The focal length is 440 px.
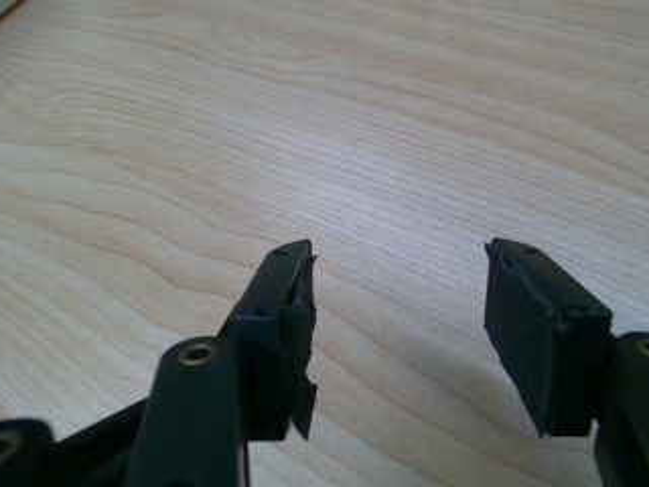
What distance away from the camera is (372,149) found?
0.596 feet

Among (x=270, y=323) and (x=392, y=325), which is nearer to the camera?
(x=270, y=323)

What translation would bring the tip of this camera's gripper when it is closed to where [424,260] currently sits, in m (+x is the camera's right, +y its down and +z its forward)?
(0.016, 0.000, 0.041)

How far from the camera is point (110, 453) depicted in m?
0.06

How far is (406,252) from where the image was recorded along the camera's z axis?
0.510 feet

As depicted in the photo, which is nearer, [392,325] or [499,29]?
[392,325]

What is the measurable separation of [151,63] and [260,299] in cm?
22.2

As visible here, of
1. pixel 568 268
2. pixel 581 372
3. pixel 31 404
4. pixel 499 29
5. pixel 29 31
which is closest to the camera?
pixel 581 372

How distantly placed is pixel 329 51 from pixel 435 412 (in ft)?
0.57

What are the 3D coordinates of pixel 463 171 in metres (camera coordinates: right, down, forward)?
(0.053, -0.028, 0.165)

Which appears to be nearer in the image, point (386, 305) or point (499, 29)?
point (386, 305)

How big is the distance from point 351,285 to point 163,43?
0.19 m

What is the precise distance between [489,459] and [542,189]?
93 mm

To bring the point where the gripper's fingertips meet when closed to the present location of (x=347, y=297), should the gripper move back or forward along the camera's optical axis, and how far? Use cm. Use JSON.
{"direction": "forward", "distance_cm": 4.2}

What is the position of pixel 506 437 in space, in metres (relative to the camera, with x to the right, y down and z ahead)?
(0.051, 0.055, 0.120)

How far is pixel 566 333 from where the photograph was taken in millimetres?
67

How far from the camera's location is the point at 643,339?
66 millimetres

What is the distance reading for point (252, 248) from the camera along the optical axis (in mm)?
174

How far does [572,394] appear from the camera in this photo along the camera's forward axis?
0.07 meters

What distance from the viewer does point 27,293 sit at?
195 millimetres

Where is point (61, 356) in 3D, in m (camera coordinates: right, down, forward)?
(-0.098, 0.042, 0.175)

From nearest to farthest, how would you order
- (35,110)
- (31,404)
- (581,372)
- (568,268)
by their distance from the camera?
(581,372), (568,268), (31,404), (35,110)

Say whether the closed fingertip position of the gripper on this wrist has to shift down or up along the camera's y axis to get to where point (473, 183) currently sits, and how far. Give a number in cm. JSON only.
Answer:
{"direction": "up", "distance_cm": 2.9}

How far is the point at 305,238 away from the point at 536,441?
10.2cm

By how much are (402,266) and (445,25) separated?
127mm

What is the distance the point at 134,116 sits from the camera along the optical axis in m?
0.23

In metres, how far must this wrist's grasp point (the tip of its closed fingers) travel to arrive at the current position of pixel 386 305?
0.04
